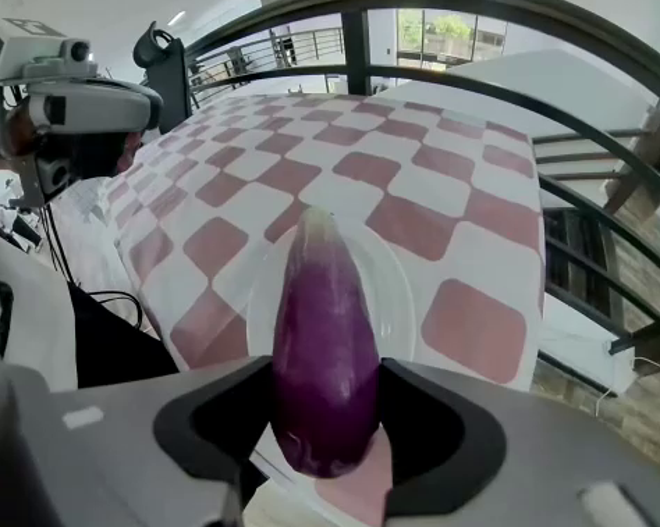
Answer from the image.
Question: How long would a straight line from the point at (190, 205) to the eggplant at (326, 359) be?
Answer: Roughly 12.6 inches.

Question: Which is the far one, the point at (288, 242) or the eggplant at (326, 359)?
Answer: The point at (288, 242), it's more distant.

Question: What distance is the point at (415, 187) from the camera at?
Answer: Depth: 9.3 inches.

